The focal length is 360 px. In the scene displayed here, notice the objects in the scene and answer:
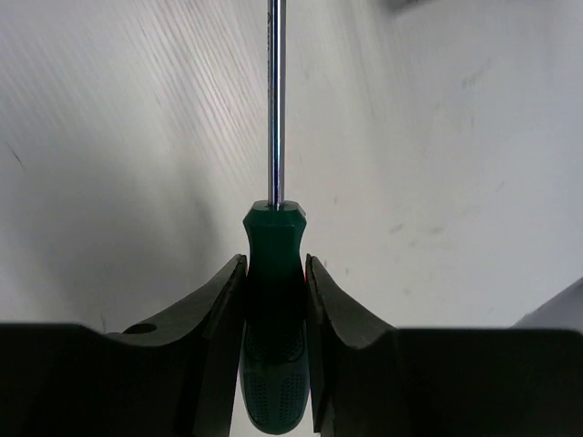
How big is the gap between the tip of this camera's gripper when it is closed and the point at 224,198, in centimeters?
10.3

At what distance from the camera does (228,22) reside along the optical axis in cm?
21.1

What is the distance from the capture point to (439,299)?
340 millimetres

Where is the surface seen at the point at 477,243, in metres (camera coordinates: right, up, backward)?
(0.178, -0.019, -0.339)

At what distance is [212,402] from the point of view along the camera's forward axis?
0.078 meters

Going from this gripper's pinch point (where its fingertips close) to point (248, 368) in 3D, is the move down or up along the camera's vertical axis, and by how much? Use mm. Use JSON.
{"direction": "down", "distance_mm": 39}

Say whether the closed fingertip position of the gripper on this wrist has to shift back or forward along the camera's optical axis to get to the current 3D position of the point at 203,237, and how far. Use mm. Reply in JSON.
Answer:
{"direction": "forward", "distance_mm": 91}

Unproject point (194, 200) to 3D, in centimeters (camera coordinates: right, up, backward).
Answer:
(-6.3, 1.5, -23.2)

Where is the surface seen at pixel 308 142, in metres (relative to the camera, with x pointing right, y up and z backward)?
(0.012, 0.057, -0.250)

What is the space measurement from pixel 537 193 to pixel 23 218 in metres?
0.426

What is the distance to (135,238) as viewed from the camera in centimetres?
22.4

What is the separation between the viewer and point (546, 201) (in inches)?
14.14

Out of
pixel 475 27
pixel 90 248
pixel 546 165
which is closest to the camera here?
pixel 90 248

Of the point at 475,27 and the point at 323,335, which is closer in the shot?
the point at 323,335

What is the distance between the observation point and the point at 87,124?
0.652 feet

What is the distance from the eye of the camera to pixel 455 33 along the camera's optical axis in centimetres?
26.9

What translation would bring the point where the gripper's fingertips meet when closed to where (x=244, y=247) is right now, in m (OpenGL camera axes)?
(-0.027, 0.000, -0.104)

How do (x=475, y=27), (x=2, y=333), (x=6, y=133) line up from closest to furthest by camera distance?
(x=2, y=333) → (x=6, y=133) → (x=475, y=27)

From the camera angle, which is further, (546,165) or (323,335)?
(546,165)

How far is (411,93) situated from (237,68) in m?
0.134

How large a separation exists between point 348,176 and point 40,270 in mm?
210

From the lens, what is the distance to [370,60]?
25.0 centimetres

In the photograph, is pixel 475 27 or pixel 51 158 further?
pixel 475 27

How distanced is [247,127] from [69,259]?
0.447 feet

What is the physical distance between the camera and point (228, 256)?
25.0cm

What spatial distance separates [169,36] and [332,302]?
0.186m

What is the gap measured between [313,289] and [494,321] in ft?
1.172
